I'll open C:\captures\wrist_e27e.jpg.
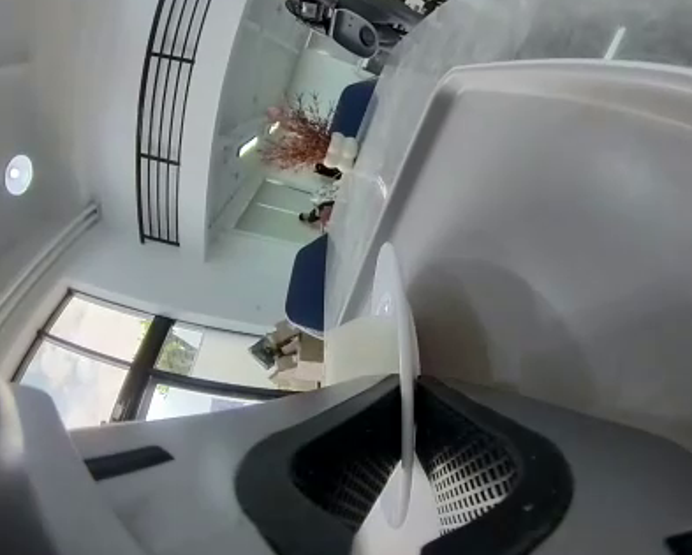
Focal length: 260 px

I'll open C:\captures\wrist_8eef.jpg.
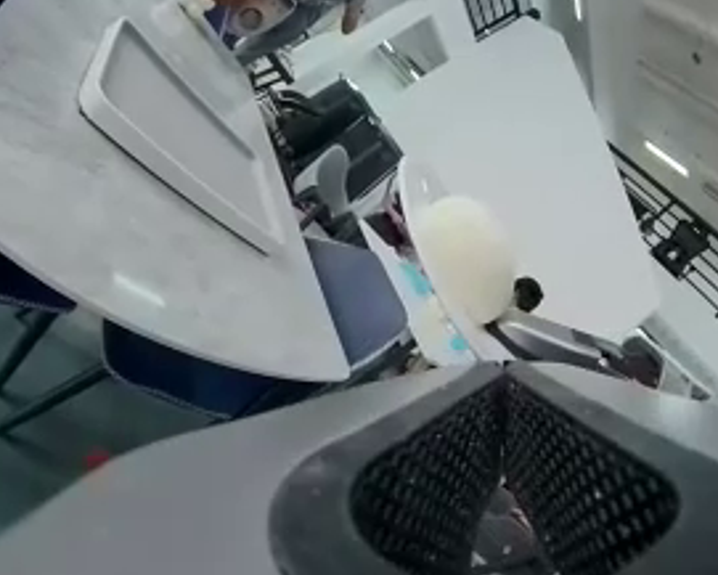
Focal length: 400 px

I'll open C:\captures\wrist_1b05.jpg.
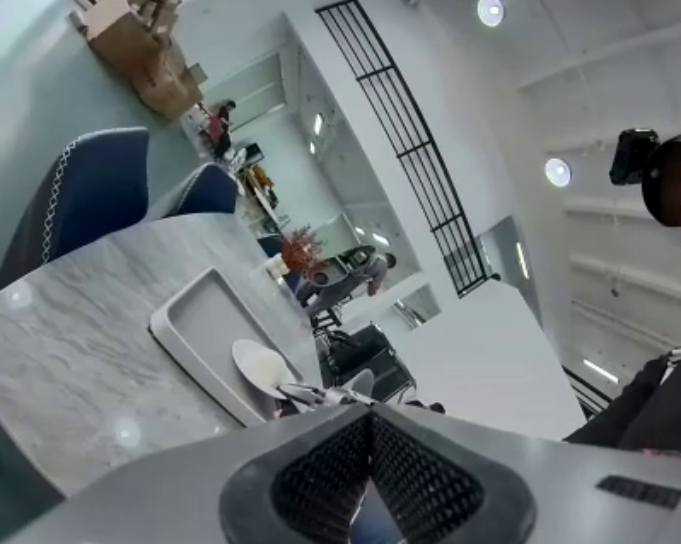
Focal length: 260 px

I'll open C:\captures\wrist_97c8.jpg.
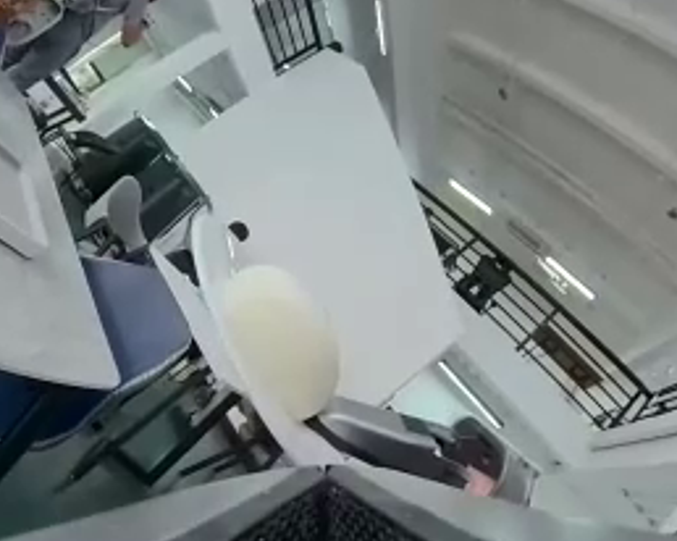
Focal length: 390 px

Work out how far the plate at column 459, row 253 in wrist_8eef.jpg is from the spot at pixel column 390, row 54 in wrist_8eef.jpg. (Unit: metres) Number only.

5.419

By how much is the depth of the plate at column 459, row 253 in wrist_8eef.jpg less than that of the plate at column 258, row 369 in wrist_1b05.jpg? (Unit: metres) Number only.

0.214

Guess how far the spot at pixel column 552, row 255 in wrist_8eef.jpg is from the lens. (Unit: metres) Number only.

2.922

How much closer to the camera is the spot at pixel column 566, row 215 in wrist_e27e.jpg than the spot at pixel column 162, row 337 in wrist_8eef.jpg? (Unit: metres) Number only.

0.310

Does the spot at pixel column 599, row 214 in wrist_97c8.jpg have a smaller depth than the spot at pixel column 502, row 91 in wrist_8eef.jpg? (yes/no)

No.

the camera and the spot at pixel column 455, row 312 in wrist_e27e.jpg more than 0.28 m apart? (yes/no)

No.

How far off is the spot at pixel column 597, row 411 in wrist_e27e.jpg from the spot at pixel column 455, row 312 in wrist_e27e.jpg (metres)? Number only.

0.090

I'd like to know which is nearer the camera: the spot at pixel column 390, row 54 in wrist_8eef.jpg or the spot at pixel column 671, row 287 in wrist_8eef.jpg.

spot at pixel column 671, row 287 in wrist_8eef.jpg

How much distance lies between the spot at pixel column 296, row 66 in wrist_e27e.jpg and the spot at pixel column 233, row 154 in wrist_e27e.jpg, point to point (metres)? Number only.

2.329

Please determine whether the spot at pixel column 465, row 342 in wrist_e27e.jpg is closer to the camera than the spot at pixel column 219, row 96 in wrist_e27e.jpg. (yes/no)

Yes.

